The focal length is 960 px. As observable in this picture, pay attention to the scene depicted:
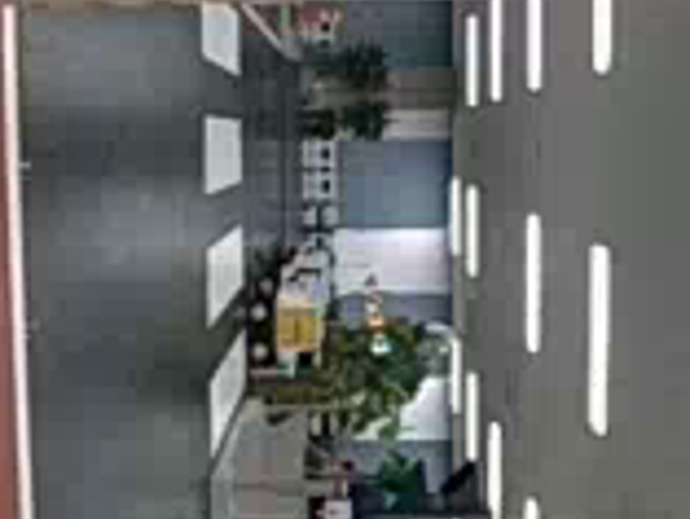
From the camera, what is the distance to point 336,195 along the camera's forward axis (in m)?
12.260

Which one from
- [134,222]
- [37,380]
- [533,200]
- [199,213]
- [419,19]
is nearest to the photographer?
[37,380]

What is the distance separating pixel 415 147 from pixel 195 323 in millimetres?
6491

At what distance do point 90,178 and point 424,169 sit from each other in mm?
8558

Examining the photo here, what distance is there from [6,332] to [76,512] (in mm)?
1044

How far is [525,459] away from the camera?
9.355 m

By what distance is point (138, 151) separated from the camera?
15.265 ft

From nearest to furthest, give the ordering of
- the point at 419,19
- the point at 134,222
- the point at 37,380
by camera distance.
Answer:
the point at 37,380
the point at 134,222
the point at 419,19

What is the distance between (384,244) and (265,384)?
3.926 m

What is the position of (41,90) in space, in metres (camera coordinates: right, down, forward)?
(-1.047, -0.586, 3.245)

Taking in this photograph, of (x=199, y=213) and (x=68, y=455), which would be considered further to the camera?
(x=199, y=213)

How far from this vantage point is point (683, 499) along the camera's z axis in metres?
4.941

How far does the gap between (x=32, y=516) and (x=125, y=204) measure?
1.634 m

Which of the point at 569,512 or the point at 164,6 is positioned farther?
the point at 569,512

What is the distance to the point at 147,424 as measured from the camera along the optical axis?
4.849 m

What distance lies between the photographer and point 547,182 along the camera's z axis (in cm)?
823.5

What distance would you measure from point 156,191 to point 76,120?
143.4cm

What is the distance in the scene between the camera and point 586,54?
6.763 m

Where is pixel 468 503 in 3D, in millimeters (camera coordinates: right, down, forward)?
(873, 1728, 6886)

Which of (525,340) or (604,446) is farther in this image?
(525,340)

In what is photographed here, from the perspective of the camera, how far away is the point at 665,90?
5.042 meters

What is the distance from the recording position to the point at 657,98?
17.107 ft

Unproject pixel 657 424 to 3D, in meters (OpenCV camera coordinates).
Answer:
(1.727, 0.908, 5.348)
